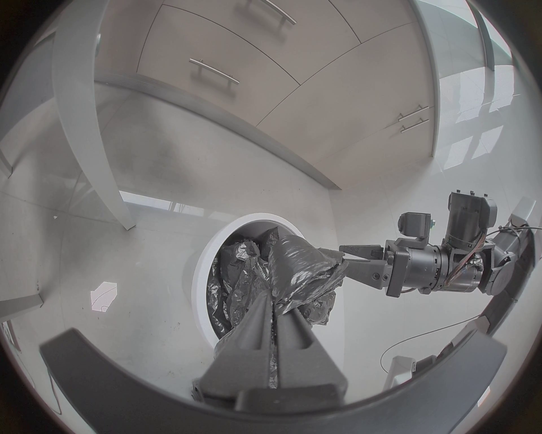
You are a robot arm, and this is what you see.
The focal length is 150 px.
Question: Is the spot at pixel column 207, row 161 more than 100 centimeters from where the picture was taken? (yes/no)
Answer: no

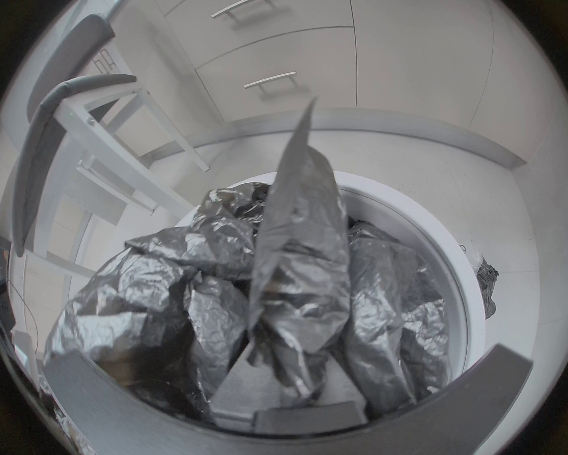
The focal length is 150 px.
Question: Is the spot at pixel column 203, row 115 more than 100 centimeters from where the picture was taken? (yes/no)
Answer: no

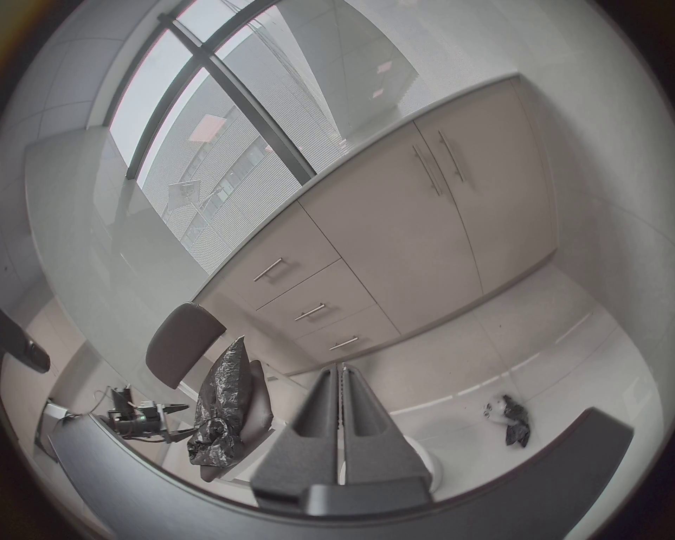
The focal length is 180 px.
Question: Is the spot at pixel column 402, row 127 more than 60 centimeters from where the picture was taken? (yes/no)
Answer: no

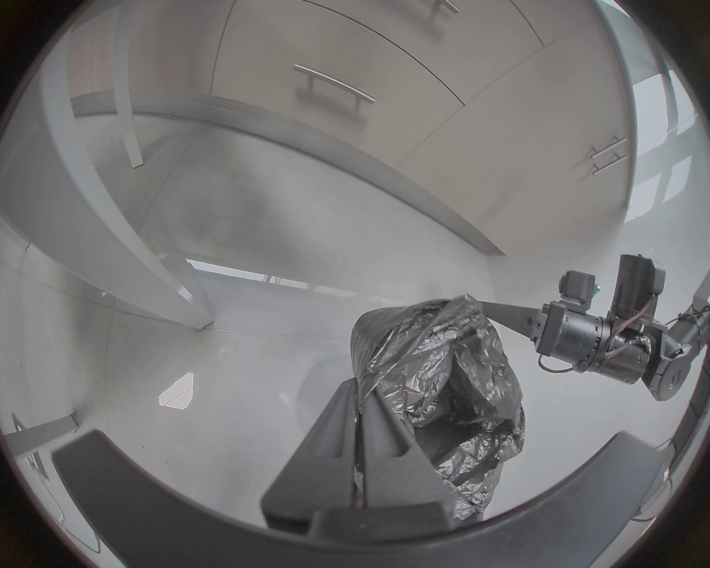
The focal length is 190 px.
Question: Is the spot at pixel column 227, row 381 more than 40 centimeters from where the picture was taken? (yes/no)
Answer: no

